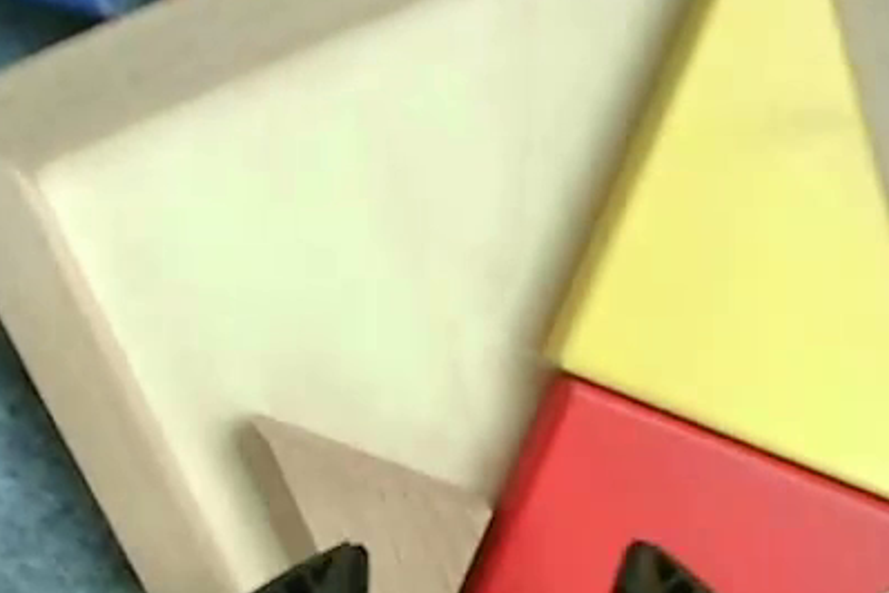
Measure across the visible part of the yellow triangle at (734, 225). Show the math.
True size: about 4.1 cm
Edge pixels: (583, 266), (880, 186)
Apparent size = sqrt((880 - 583)^2 + (266 - 186)^2) = 308 px
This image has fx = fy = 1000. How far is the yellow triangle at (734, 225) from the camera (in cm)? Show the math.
Depth = focal length * true size / apparent size = 1000 * 4.1 / 308 = 13.3 cm
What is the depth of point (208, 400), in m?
0.137
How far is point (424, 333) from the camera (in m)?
0.138
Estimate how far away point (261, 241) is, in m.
0.133
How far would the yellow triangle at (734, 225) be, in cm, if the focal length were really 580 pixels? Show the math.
Depth = focal length * true size / apparent size = 580 * 4.1 / 308 = 7.7 cm
